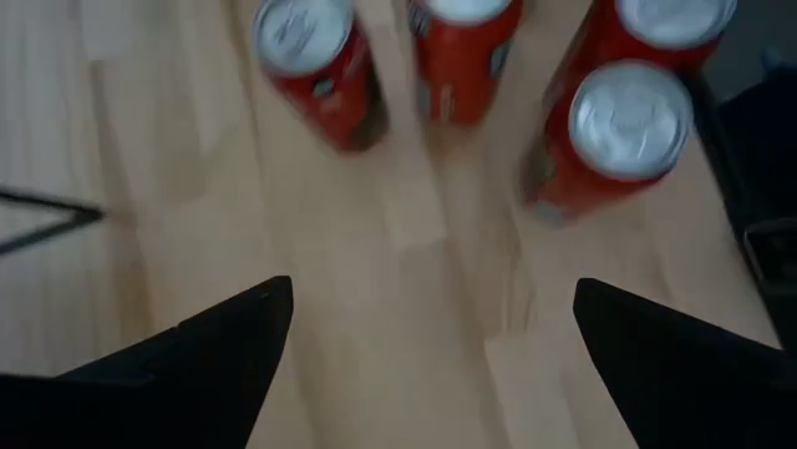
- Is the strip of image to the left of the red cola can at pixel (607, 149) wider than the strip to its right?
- Yes
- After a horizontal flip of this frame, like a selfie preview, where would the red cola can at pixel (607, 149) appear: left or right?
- Left
